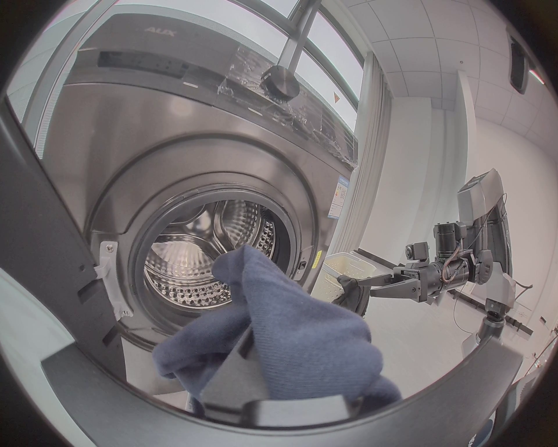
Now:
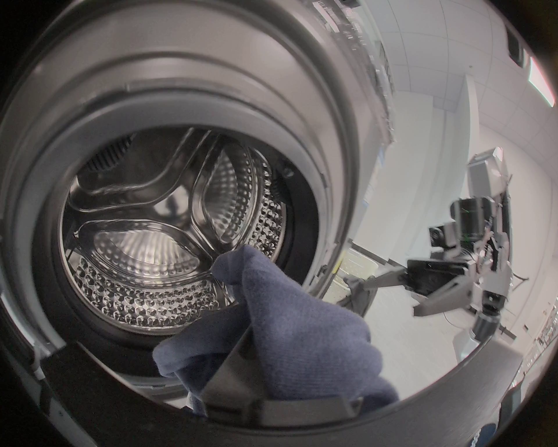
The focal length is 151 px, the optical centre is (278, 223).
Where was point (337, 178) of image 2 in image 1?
[299, 207]
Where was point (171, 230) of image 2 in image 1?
[198, 241]
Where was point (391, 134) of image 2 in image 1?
[350, 164]
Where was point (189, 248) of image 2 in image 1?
[211, 255]
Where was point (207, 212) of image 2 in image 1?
[224, 228]
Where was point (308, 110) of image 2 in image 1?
[270, 179]
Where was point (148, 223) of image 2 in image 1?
[182, 237]
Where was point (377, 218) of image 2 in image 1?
[384, 223]
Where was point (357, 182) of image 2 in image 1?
[317, 206]
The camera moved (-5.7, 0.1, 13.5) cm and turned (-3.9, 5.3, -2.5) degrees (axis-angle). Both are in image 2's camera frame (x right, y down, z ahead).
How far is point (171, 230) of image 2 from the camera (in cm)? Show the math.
In image 1: (198, 241)
Lens distortion: too large to triangulate
Estimated depth ≈ 32.5 cm
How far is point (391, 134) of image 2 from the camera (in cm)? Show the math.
In image 1: (350, 164)
Lens distortion: too large to triangulate
Estimated depth ≈ 22.2 cm
